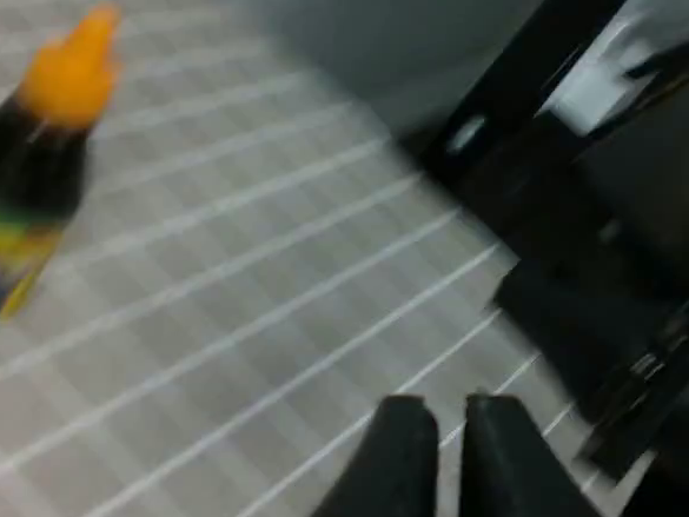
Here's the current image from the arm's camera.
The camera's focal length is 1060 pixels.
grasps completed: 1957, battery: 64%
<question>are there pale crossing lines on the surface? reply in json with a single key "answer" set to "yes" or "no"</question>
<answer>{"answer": "yes"}</answer>
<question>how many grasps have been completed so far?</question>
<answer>1957 grasps have been completed so far.</answer>
<question>Tell me the distance between the camera and the orange nozzle @ [70, 81]. Report lengths in mm.</question>
<answer>I'd estimate 435mm.</answer>
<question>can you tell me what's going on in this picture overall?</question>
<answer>it's a blurry, tilted view of a greyish checked surface with pale lines. a dark bottle with an orange top is partly in view on the left, and some black equipment takes up the right side. two dark gripper fingers poke in at the bottom.</answer>
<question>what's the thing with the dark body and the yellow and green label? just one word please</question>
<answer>bottle</answer>
<question>Which one is deeper in the image, pixel [337, 295] or pixel [253, 429]?</question>
<answer>That's pixel [337, 295].</answer>
<question>Find which of pixel [138, 418] and pixel [204, 292] lies farther from the camera.</question>
<answer>pixel [204, 292]</answer>
<question>The orange nozzle @ [70, 81] and pixel [91, 194]: distance (mm)?</question>
<answer>Looks like 165mm.</answer>
